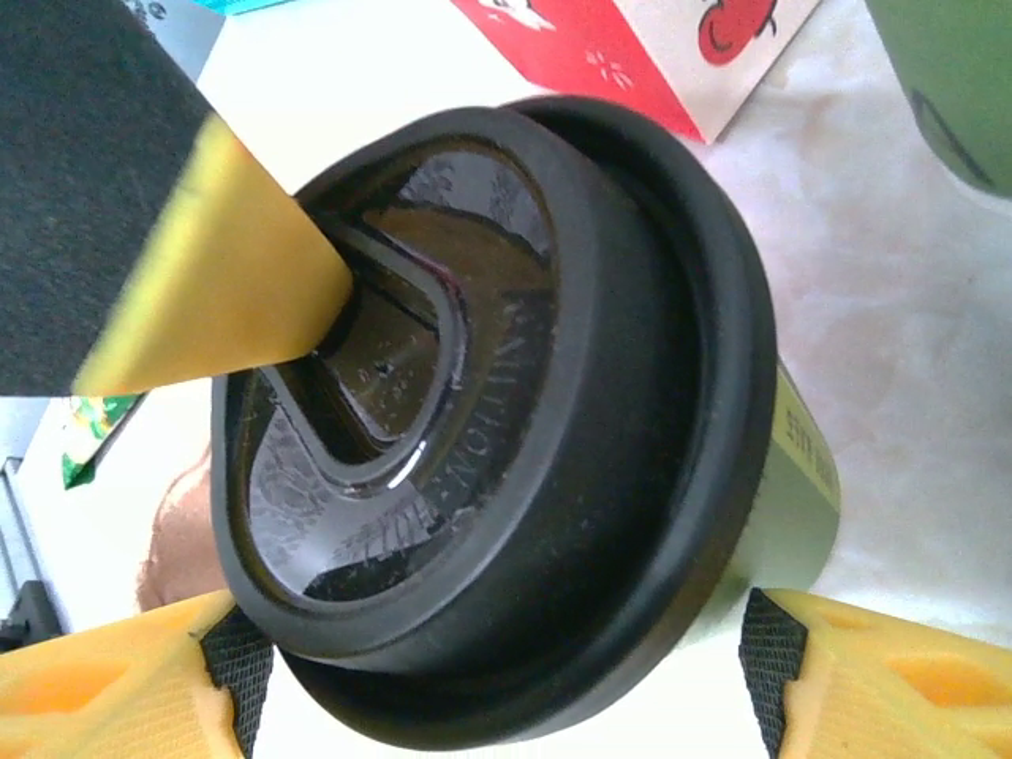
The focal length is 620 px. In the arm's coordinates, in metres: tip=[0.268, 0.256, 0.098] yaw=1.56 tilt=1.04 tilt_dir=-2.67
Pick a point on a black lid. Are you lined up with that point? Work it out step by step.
Black lid: at (483, 502)
Where the gripper would land if it went straight down: (510, 621)
Gap right in the picture ≈ 0.021 m (measured parallel to the ground, though from here the point appears left of the landing spot)
Gap up in the picture ≈ 0.010 m
Picture right, in the arm's axes = (cos(yaw), sin(yaw)) = (cos(1.56), sin(1.56)) = (0.011, 1.000)
Picture up, in the arm's axes = (-sin(yaw), cos(yaw)) = (-1.000, 0.011)
Move = gap right × picture right + gap up × picture up = 0.021 × (0.011, 1.000) + 0.010 × (-1.000, 0.011) = (-0.010, 0.021) m
New position = tip + move = (0.268, 0.256) + (-0.010, 0.021) = (0.258, 0.277) m
Distance to move = √((-0.010)² + 0.021²) = 0.023 m
Lined up (within 0.02 m)? 0.023 ≥ 0.02, so no
